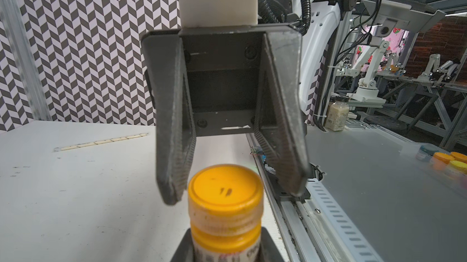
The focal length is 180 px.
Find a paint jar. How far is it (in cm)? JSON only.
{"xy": [225, 190], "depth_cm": 7.4}
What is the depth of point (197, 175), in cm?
8.2
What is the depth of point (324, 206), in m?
0.336
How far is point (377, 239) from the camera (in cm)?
28.2
